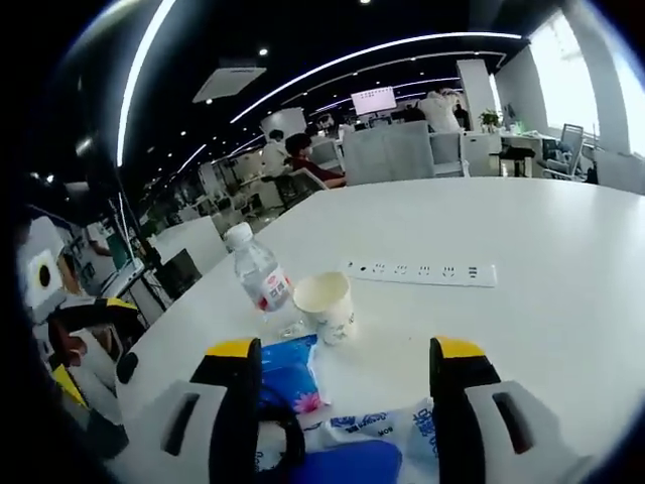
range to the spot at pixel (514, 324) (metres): 0.20
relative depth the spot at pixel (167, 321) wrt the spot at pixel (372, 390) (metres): 0.21
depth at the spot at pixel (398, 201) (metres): 0.68
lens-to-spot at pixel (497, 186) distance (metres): 0.60
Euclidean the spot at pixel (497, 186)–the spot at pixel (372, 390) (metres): 0.76
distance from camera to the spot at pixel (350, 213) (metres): 0.69
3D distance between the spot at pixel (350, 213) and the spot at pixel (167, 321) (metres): 0.66
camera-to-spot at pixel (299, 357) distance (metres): 0.23
